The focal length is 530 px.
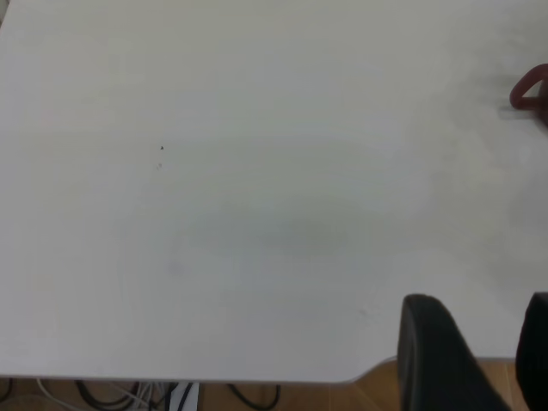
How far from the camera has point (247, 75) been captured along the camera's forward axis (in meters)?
0.60

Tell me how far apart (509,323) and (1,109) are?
566mm

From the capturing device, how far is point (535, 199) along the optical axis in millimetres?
515

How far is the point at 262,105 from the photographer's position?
58.2 centimetres

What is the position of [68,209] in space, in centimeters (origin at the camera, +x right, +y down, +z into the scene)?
(-20.6, 0.4, 53.4)

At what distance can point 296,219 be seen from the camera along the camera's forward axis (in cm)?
51.7

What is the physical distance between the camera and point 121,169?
0.55 m

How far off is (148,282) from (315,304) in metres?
0.16

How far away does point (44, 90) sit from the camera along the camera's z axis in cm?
60.4

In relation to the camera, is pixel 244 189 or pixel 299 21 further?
pixel 299 21

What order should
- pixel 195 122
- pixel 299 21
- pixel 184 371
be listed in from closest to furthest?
pixel 184 371, pixel 195 122, pixel 299 21

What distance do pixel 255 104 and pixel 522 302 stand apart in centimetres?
33.2

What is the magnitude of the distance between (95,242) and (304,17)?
35.7cm

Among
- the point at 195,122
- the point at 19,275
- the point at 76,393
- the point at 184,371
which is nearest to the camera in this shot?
the point at 184,371

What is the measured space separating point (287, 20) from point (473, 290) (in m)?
0.38

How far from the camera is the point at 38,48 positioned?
634mm

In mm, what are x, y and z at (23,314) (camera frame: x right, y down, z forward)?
(-228, 100, 487)

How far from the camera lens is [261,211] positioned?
0.52 m

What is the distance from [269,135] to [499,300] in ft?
0.91

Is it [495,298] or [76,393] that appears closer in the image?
[495,298]

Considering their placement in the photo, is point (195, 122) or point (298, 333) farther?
point (195, 122)

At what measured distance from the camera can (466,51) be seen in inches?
23.75

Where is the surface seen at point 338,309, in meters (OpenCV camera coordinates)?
(0.058, 0.095, 0.474)
